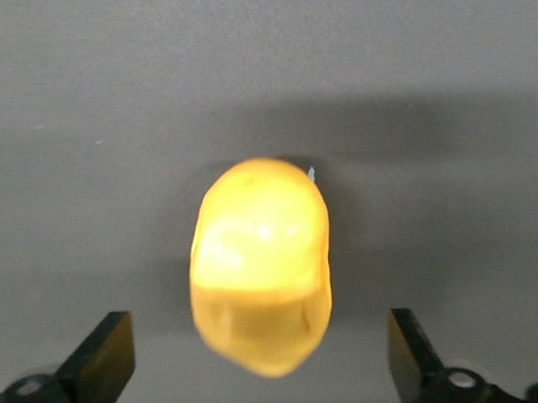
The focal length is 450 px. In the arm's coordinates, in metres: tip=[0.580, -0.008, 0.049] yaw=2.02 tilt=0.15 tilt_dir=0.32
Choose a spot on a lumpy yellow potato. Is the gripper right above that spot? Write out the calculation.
Lumpy yellow potato: at (259, 270)
Spot straight below the gripper: (262, 339)
Gap right in the image ≈ 0.000 m
Gap up in the image ≈ 0.029 m
Image right, in the arm's axes = (cos(yaw), sin(yaw)) = (cos(2.02), sin(2.02)) = (-0.434, 0.901)
Image up, in the arm's axes = (-sin(yaw), cos(yaw)) = (-0.901, -0.434)
Move = gap right * image right + gap up * image up = 0.000 * (-0.434, 0.901) + 0.029 * (-0.901, -0.434) = (-0.026, -0.013) m
New position = tip + move = (0.580, -0.008) + (-0.026, -0.013) = (0.554, -0.021) m
Distance to move = sqrt((-0.026)^2 + (-0.013)^2) = 0.029 m
Lined up (within 0.02 m)? 0.029 >= 0.02, so no
